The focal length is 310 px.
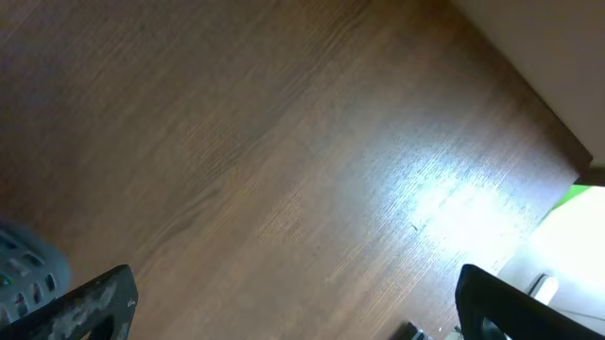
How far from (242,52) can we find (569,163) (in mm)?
479

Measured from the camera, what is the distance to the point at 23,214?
34.3 cm

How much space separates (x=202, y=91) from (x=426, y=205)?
32.2cm

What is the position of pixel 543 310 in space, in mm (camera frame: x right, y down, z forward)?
(52, 30, 65)

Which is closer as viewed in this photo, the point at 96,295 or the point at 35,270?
the point at 96,295

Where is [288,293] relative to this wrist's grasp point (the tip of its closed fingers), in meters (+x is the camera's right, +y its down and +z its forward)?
(-0.014, 0.126, 0.300)

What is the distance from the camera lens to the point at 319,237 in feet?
1.29

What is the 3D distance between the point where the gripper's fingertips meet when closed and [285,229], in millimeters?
296

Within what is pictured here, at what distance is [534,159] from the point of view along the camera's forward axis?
1.403 ft

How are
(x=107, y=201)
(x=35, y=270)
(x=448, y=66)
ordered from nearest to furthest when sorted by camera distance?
(x=35, y=270)
(x=107, y=201)
(x=448, y=66)

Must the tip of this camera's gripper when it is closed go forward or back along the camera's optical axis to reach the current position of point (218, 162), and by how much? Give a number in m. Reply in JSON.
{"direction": "forward", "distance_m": 0.274}

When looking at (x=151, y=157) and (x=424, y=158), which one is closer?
(x=151, y=157)

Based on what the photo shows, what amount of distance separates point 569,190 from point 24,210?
0.71 m

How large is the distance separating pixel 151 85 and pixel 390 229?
0.34 meters

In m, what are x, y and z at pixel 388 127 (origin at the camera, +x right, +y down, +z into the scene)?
(0.115, -0.054, 0.394)

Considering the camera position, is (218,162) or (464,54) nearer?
(218,162)

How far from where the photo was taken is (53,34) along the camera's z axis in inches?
13.09

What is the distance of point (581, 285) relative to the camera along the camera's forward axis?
0.46 m

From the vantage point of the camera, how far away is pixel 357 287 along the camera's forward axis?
408 mm

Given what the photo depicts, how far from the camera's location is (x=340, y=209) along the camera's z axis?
395 millimetres

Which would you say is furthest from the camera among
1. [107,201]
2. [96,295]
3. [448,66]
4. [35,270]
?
[448,66]

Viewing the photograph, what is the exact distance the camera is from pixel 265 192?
37.9cm

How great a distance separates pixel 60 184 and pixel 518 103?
1.924 ft

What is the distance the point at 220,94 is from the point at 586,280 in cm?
59.1

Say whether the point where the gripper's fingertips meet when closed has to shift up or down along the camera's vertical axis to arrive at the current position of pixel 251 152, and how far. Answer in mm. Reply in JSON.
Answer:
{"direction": "up", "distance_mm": 55}

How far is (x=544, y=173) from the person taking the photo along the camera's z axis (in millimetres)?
432

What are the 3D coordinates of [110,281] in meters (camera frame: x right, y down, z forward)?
(-0.049, 0.029, 0.078)
